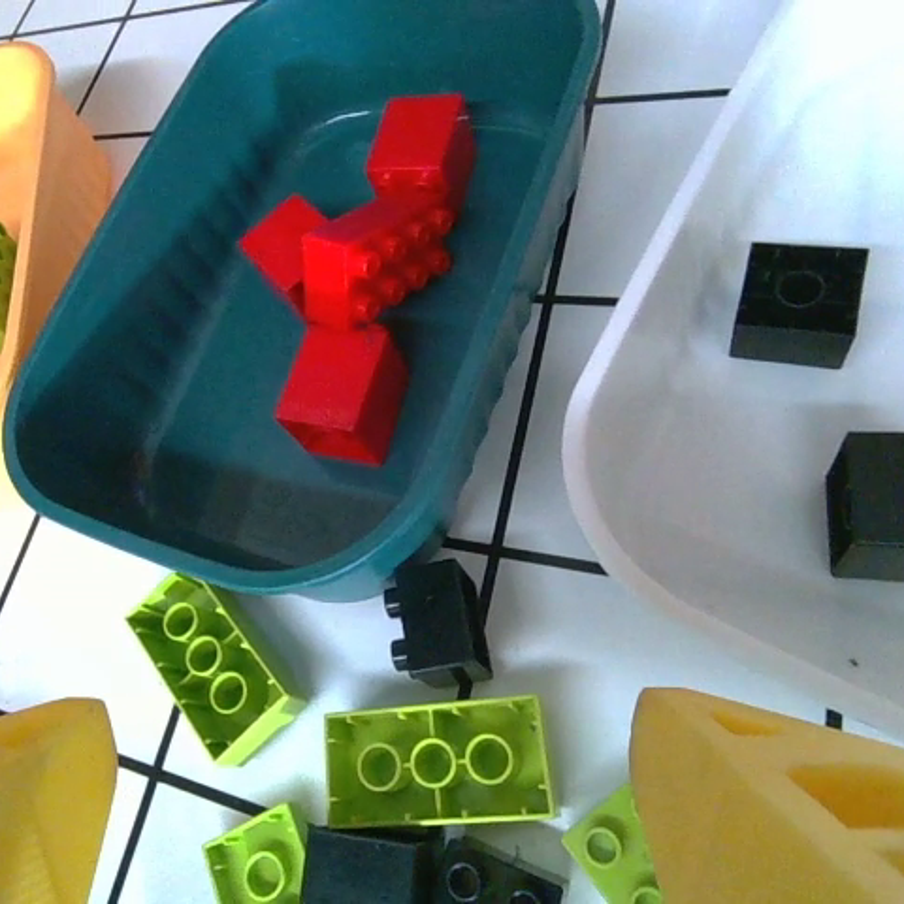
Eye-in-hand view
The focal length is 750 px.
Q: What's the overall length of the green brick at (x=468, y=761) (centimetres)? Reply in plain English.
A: It measures roughly 6.2 centimeters.
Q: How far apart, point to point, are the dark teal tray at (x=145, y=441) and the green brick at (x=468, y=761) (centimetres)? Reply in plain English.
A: They're about 18.2 centimeters apart.
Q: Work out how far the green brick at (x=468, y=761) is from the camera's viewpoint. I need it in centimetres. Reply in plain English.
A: That's 20.5 centimeters.
